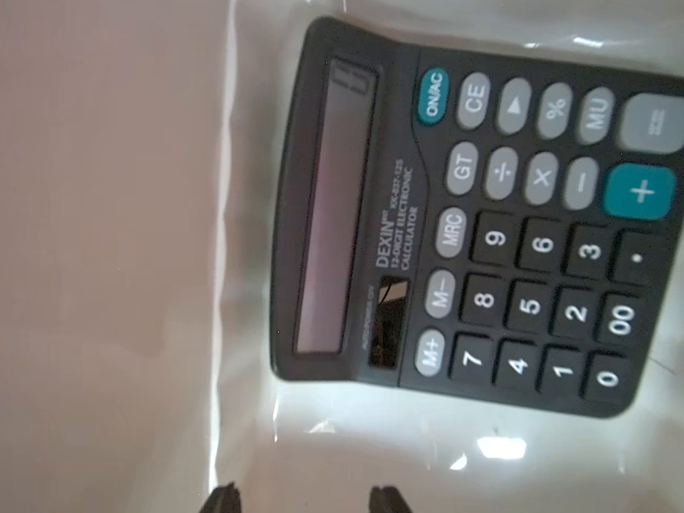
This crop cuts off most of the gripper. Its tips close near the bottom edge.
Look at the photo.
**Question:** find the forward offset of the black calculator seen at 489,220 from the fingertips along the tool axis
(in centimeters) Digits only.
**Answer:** 7.1

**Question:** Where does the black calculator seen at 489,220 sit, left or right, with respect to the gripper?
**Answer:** right

